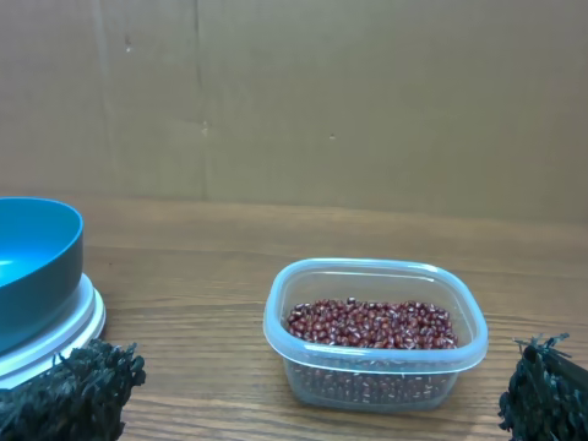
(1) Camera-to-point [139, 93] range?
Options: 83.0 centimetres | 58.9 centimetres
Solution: 58.9 centimetres
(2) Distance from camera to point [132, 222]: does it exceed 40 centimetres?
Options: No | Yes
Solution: Yes
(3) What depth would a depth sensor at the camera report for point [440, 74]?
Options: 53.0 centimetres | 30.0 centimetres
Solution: 53.0 centimetres
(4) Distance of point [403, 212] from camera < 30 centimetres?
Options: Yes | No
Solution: No
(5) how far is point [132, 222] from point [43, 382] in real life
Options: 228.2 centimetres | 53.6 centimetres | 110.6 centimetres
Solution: 53.6 centimetres
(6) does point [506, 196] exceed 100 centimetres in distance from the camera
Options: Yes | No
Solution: No
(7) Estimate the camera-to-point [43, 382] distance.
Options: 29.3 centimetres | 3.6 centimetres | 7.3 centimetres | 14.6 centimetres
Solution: 7.3 centimetres
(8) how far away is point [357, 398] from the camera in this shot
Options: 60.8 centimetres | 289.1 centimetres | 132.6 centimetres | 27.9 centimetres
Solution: 27.9 centimetres
